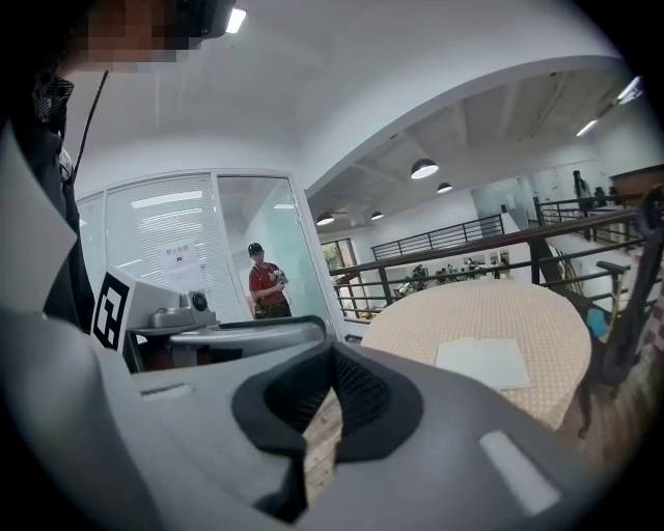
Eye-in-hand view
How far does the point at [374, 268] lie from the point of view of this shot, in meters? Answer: Approx. 1.71 meters.
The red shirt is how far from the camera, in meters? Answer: Approx. 1.62 meters.
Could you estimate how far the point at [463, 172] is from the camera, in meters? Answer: Approx. 4.46 meters.
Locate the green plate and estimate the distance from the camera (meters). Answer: No green plate visible.
